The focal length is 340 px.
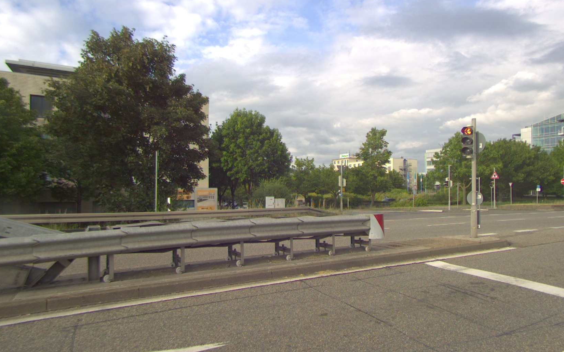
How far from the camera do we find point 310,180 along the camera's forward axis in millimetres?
66276

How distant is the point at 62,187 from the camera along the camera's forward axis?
1080 inches

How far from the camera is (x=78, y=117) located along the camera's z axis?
14.7 m

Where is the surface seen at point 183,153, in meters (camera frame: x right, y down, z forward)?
(-5.27, -1.14, 17.93)

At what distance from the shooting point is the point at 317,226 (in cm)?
638

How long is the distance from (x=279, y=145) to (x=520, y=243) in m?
34.6

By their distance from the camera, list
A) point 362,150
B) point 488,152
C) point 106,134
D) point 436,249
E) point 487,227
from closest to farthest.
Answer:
point 436,249, point 487,227, point 106,134, point 488,152, point 362,150

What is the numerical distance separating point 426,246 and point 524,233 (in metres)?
5.85

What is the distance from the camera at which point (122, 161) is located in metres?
16.5

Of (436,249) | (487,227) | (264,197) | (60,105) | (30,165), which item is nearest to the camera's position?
(436,249)

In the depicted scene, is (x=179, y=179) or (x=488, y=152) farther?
(x=488, y=152)

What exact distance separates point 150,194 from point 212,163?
25.7 meters

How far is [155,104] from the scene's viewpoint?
16.2m

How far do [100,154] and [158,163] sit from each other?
12.3 ft

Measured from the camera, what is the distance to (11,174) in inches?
773

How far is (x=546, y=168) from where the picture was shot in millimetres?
50846

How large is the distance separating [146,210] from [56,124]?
18.6ft

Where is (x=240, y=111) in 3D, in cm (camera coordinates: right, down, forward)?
(-555, -832, 4506)

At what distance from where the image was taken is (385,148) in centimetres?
5931

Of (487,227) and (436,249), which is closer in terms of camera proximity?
(436,249)

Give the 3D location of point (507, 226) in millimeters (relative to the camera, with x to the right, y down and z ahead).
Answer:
(8812, 1911, 13265)

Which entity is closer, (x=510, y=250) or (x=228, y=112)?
(x=510, y=250)

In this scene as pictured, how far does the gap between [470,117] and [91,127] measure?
1498 centimetres
